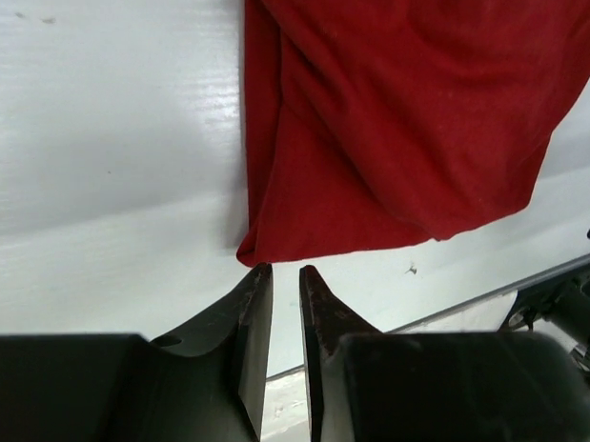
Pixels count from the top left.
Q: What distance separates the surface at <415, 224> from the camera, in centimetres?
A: The camera is 20.7 cm from the surface at <415, 224>.
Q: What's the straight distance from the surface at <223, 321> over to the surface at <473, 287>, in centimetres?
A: The distance is about 34.0 cm.
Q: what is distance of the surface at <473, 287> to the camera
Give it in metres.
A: 0.363 m.
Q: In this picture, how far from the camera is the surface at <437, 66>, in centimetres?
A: Around 16.5 cm.
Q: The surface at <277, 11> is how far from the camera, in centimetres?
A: Estimated at 13.0 cm.
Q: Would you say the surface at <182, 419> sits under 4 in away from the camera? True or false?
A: true
